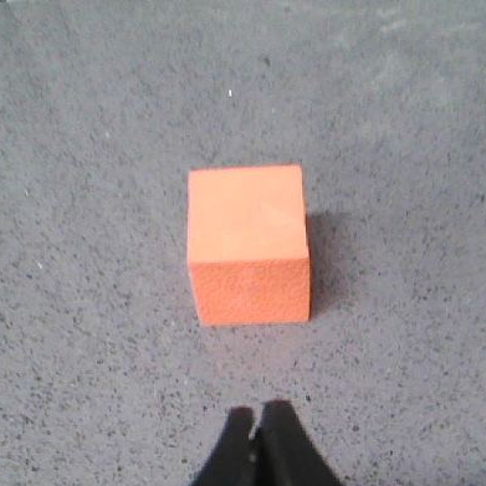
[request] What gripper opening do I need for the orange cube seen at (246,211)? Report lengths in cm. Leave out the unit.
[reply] 5.7
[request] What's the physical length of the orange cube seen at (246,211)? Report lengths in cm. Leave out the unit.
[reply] 8.3
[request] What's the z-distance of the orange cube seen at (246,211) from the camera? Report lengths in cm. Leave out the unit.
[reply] 30.5
